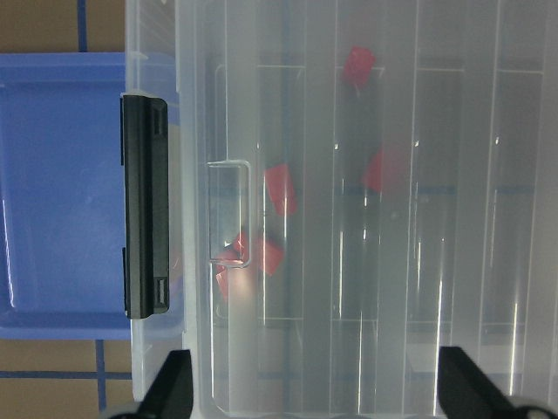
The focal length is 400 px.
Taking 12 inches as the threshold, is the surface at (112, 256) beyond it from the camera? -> Yep.
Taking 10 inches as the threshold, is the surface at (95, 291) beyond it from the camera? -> Yep.
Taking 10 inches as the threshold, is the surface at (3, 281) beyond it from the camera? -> Yep.
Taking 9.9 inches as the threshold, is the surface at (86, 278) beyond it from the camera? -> Yep.
